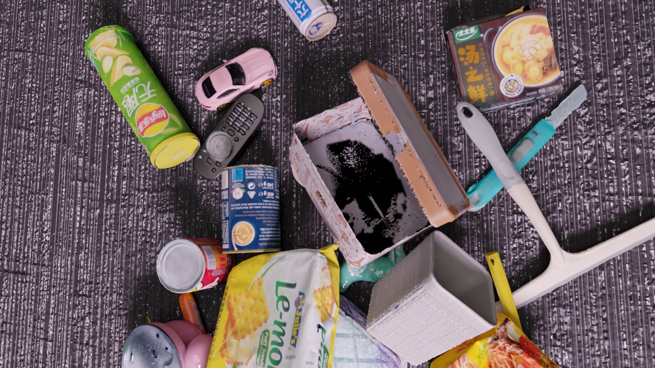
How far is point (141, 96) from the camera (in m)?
0.63
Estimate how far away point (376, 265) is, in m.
0.57
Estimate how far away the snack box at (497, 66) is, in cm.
57.4
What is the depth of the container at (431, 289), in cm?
51.8
